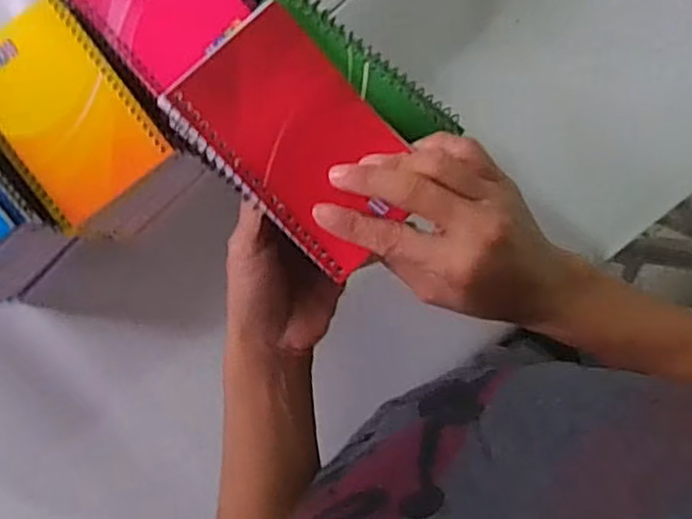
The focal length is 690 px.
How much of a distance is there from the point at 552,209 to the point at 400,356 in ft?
0.56

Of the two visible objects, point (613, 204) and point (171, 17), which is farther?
point (613, 204)

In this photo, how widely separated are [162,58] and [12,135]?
0.352 ft

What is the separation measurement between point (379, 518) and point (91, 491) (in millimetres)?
318

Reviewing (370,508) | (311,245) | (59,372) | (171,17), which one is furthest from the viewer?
(59,372)

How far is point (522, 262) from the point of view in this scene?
1.176 ft

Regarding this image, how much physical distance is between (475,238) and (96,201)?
9.80 inches

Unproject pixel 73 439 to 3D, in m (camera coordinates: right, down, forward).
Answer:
(-0.212, 0.141, 0.529)

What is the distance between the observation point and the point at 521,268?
1.180 ft

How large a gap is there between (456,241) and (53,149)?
26.7 cm

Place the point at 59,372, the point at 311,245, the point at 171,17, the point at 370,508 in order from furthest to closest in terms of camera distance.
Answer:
1. the point at 59,372
2. the point at 171,17
3. the point at 311,245
4. the point at 370,508

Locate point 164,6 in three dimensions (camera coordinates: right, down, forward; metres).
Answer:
(-0.115, -0.160, 0.437)

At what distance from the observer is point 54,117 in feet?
1.44

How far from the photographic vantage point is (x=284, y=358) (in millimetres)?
398

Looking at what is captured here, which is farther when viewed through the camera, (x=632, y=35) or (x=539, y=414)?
(x=632, y=35)

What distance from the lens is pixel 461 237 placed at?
0.34 meters

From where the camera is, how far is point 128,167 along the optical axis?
44.0 cm

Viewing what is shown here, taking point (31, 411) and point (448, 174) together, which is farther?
point (31, 411)

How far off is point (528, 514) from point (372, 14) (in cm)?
42.1

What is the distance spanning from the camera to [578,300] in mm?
384

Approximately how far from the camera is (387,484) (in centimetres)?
32.5

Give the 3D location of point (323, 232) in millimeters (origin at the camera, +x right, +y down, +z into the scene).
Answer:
(-12, -14, 366)

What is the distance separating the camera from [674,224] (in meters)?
1.34
